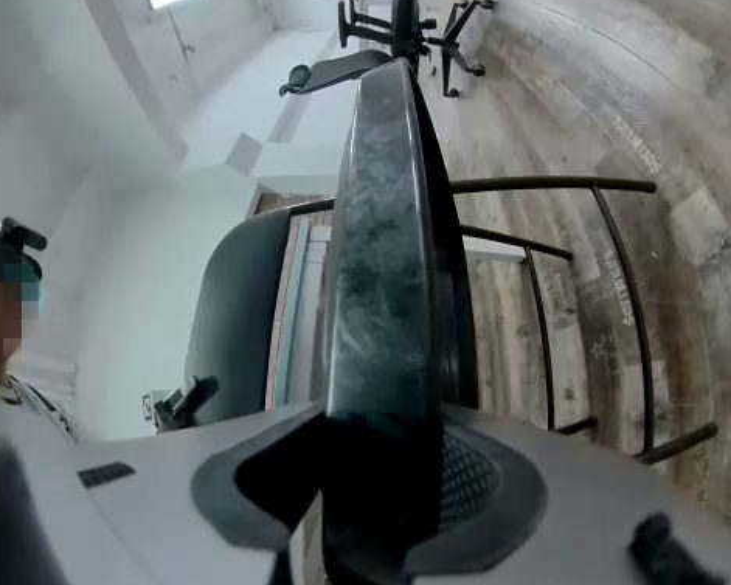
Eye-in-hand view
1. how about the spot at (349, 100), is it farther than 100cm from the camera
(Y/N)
Y
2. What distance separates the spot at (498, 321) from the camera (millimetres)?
915mm
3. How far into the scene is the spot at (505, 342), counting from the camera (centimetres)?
86.1cm
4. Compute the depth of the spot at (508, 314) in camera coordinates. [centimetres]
84.9cm
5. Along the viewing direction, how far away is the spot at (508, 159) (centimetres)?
81.0cm
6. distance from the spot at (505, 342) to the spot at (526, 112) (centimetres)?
90.1cm
